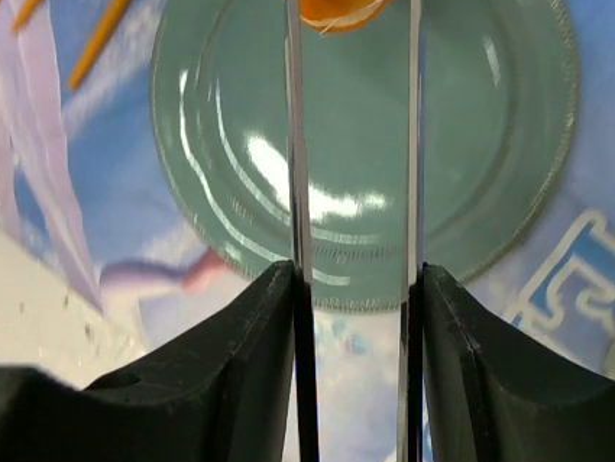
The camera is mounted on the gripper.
What's the depth of pixel column 371, row 455 in this frame? A rough figure will do. Spell it out. thirty-three centimetres
What's the depth of pixel column 397, row 225 in this frame? A rough figure will do. Spell it out. twenty-nine centimetres
What's the depth of pixel column 492, row 258 in this frame? A rough figure will do. Spell it out. twenty-eight centimetres
What's the depth of pixel column 326, row 391 in this frame? A rough figure will do. Spell it out. thirty-three centimetres
What's the depth of pixel column 417, row 129 in this frame? A rough figure will do. Spell it out. twenty-eight centimetres
What's the depth of pixel column 206, row 103 in this frame? A rough figure will do. Spell it out. thirty-two centimetres
So how far away from us is pixel column 214, row 264 in this picture? A rough figure will do. Spell it out. thirty-four centimetres
